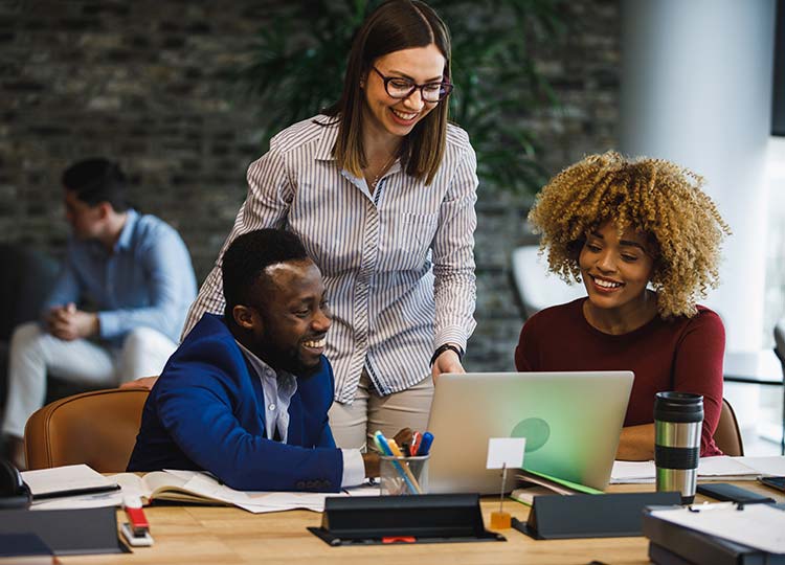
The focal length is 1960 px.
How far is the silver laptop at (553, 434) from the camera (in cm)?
333.0
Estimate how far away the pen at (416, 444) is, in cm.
329.5
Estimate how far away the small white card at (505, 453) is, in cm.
331.0
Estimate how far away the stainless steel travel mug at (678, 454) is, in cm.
333.3
